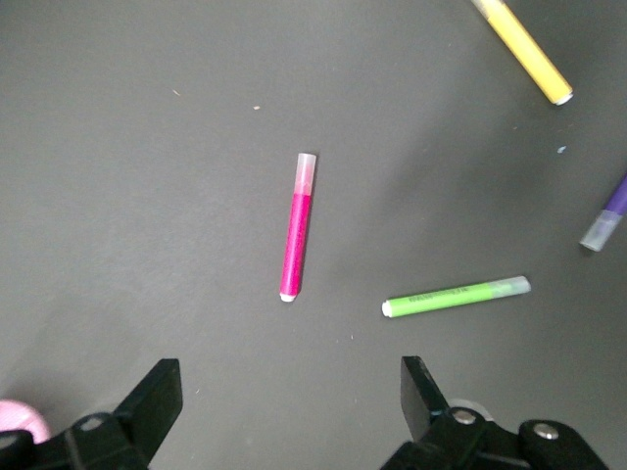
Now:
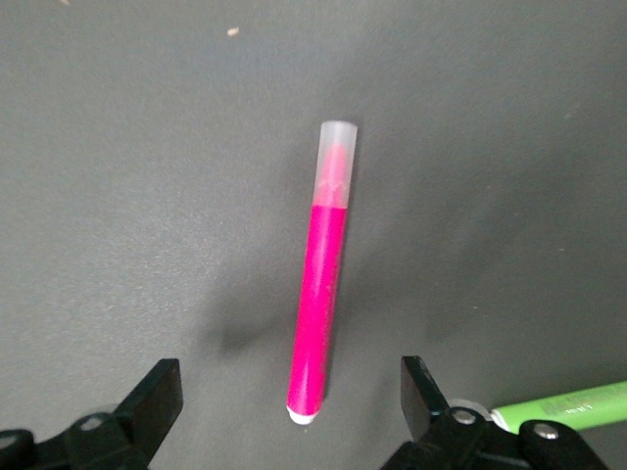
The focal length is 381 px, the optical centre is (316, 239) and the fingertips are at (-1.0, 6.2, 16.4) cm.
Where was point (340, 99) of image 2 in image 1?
[309, 141]
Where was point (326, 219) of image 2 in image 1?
[300, 200]
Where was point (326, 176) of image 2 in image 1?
[300, 179]
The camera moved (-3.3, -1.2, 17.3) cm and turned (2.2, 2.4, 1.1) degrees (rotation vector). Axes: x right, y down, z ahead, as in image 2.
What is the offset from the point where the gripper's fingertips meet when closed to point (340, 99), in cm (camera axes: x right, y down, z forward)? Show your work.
In image 1: (309, 141)
Lens distortion: small
Corrected for the turn = (309, 141) rotated by (-2.2, -2.4, -1.1) degrees = (291, 157)
Disparity in y = 157 - 99 = 58 px
Pixels from centre = 157 - 239 = -82 px
Depth = (focal length * move down - pixels from centre * move ahead) / disparity = (381 * (-1.2) - (-82) * 17.3) / 58 = (-457.2 - (-1418.6)) / 58 = 961.4 / 58 = 16.6 cm
Right of the camera = (x - centre x) * depth / focal length = (340 - 316) * 16.6 / 381 = 1.0 cm
Down from the camera = (y - centre y) * depth / focal length = (99 - 239) * 16.6 / 381 = -6.1 cm
Offset = (right, down, depth) - fingertips = (1.0, -6.1, 16.6) - (-1.0, 6.2, 16.4) = (2.0, -12.3, 0.2) cm
Would the fingertips close on that exact spot? no
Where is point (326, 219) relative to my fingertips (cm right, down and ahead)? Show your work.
In image 1: (300, 200)
Lens distortion: small
Corrected for the turn = (300, 200) rotated by (-2.2, -2.4, -1.1) degrees = (283, 215)
Disparity in x = 283 - 326 = -43 px
Pixels from centre = 283 - 316 = -33 px
Depth = (focal length * move right - pixels from centre * move ahead) / disparity = (381 * (-3.3) - (-33) * 17.3) / (-43) = (-1257.3 - (-570.9)) / (-43) = -686.4 / (-43) = 16.0 cm
Right of the camera = (x - centre x) * depth / focal length = (326 - 316) * 16.0 / 381 = 0.4 cm
Down from the camera = (y - centre y) * depth / focal length = (219 - 239) * 16.0 / 381 = -0.8 cm
Offset = (right, down, depth) - fingertips = (0.4, -0.8, 16.0) - (-1.0, 6.2, 16.4) = (1.4, -7.0, -0.4) cm
Would the fingertips close on that exact spot? no
